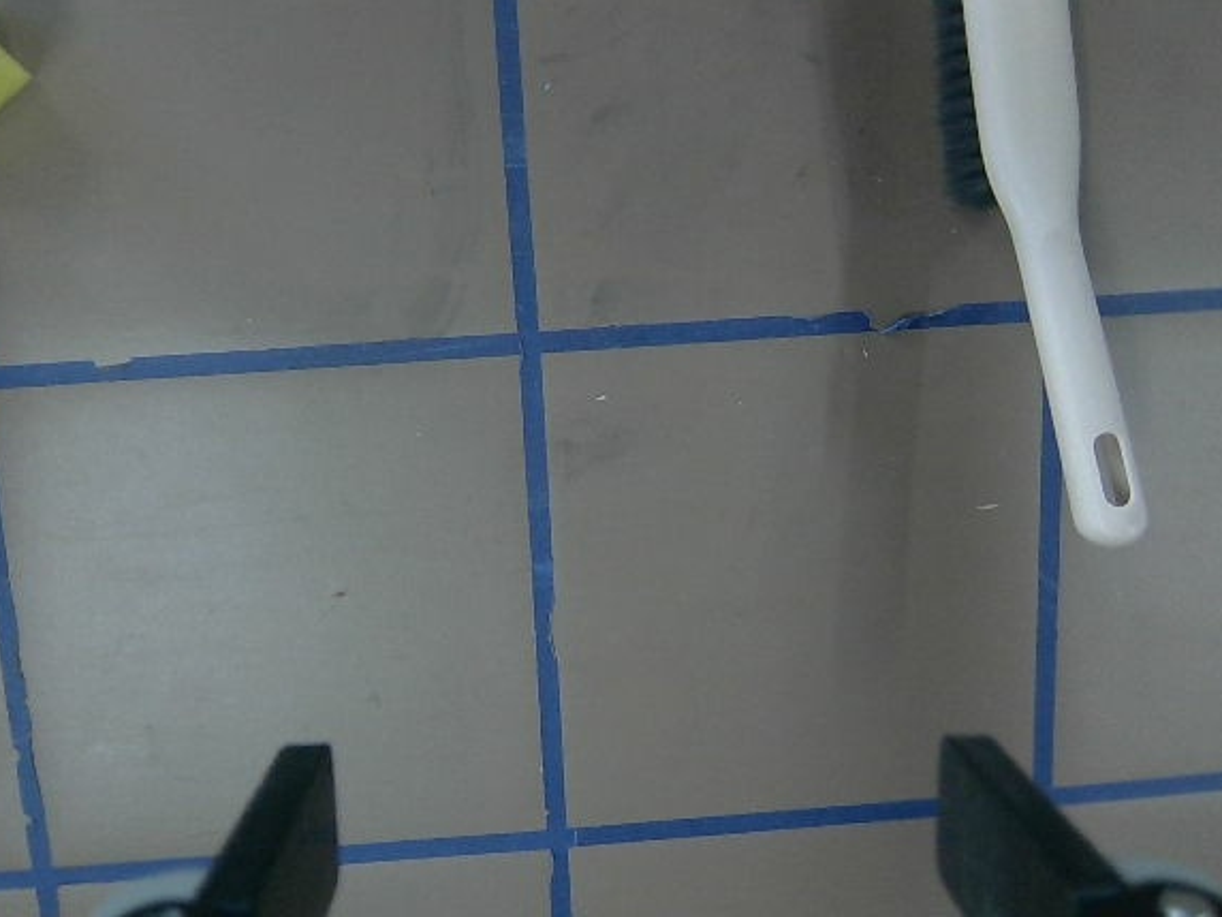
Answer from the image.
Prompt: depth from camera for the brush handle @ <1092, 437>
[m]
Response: 0.370 meters

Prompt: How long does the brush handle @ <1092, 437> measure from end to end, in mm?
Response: 122 millimeters

